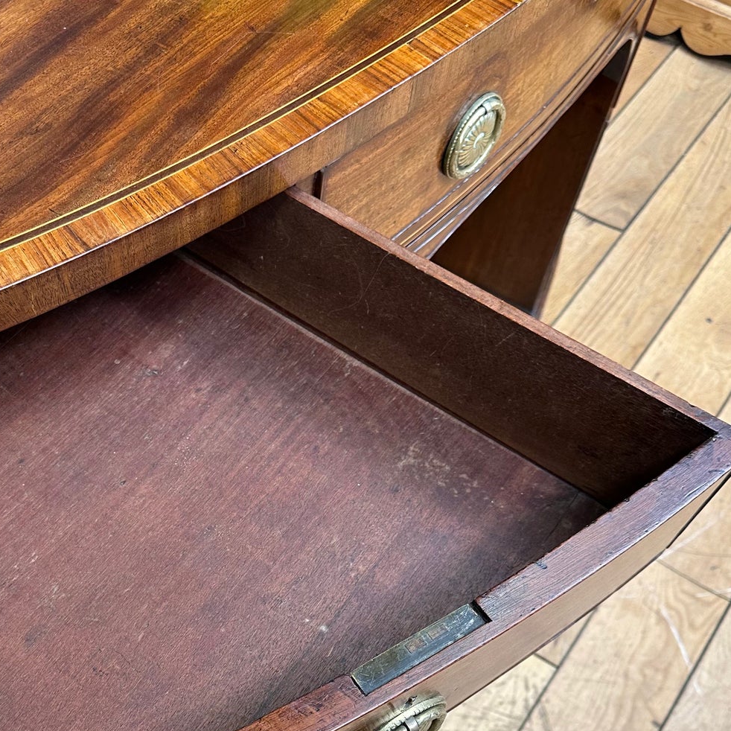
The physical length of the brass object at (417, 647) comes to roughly 3 inches.
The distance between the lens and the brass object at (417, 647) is 32 inches.
